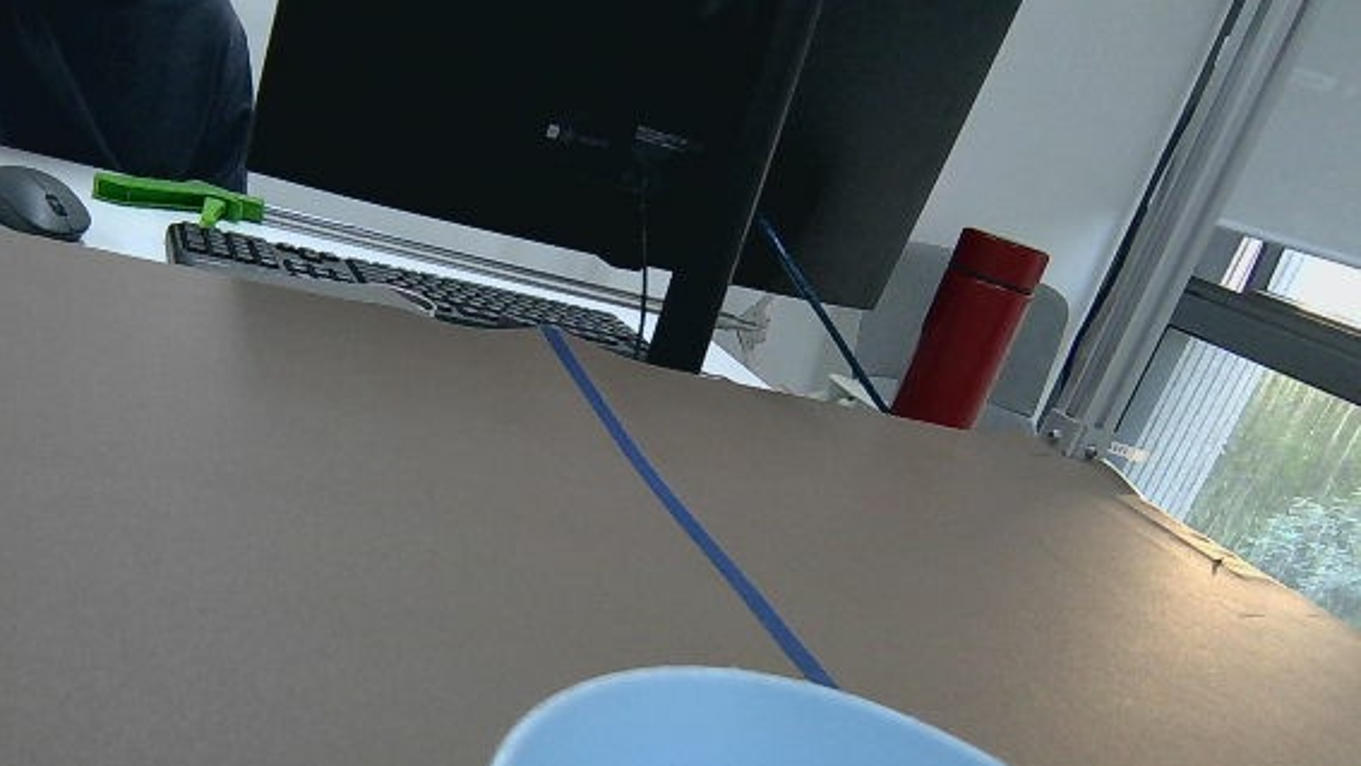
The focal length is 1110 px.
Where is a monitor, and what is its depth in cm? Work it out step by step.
Location: (574, 85)
Endpoints: (279, 4), (767, 166)
Size in the image = √((767 - 279)² + (166 - 4)²) = 514 px
True size ≈ 29.2 cm
Depth = focal length × true size / size in the image = 1110 × 29.2 / 514 = 63.1 cm
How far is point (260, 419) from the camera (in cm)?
39.8
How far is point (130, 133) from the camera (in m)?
1.258
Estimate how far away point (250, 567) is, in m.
0.302
